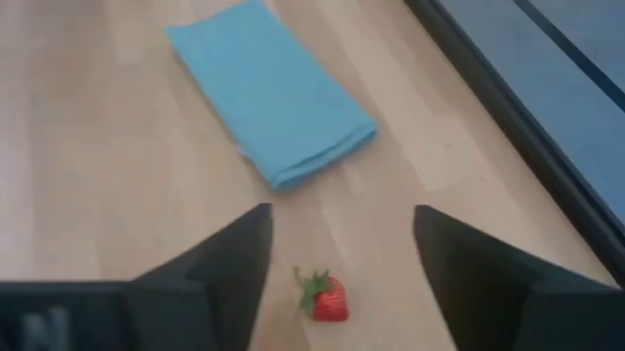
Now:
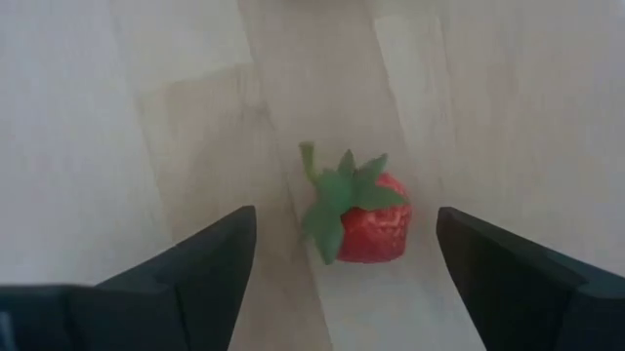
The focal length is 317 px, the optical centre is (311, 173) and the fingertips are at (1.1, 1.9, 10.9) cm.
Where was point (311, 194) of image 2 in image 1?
[301, 292]
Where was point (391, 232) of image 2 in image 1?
[334, 301]
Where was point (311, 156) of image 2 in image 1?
[298, 273]
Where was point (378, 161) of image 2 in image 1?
[326, 272]
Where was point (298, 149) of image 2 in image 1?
[292, 270]
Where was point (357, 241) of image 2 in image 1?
[320, 306]
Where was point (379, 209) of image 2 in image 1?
[327, 292]
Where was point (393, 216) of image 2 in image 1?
[334, 294]
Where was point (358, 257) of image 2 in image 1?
[323, 316]
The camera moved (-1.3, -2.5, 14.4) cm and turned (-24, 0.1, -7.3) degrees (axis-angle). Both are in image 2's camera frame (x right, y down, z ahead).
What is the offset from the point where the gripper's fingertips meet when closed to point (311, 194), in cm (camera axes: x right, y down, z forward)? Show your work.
In image 1: (301, 292)
Lens distortion: small
Corrected for the turn = (301, 292) rotated by (24, -0.1, 7.3) degrees = (295, 152)
Parallax in y = 152 − 194 = -42 px
Pixels from centre = 152 − 173 = -21 px
Depth = (focal length × move down − pixels from centre × move ahead) / parallax = (317 × (-2.5) − (-21) × 14.4) / (-42) = (-792.5 − (-302.4)) / (-42) = -490.1 / (-42) = 11.7 cm
Right of the camera = (x − centre x) × depth / focal length = (311 − 311) × 11.7 / 317 = 0.0 cm
Down from the camera = (y − centre y) × depth / focal length = (194 − 173) × 11.7 / 317 = 0.8 cm
From the fingertips = (right, down, depth) − fingertips = (0.0, 0.8, 11.7) − (1.1, 1.9, 10.9) = (-1.1, -1.1, 0.8) cm
Would closing now pinch that exact spot? maybe
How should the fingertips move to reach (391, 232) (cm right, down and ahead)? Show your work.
In image 1: (334, 301)
Lens distortion: small
Corrected for the turn = (334, 301) rotated by (24, -0.1, 7.3) degrees = (325, 164)
Parallax in y = 164 − 232 = -68 px
Pixels from centre = 164 − 173 = -9 px
Depth = (focal length × move down − pixels from centre × move ahead) / parallax = (317 × (-2.5) − (-9) × 14.4) / (-68) = (-792.5 − (-129.6)) / (-68) = -662.9 / (-68) = 9.7 cm
Right of the camera = (x − centre x) × depth / focal length = (391 − 311) × 9.7 / 317 = 2.4 cm
Down from the camera = (y − centre y) × depth / focal length = (232 − 173) × 9.7 / 317 = 1.8 cm
From the fingertips = (right, down, depth) − fingertips = (2.4, 1.8, 9.7) − (1.1, 1.9, 10.9) = (1.3, -0.1, -1.2) cm
Would closing now pinch that exact spot? yes
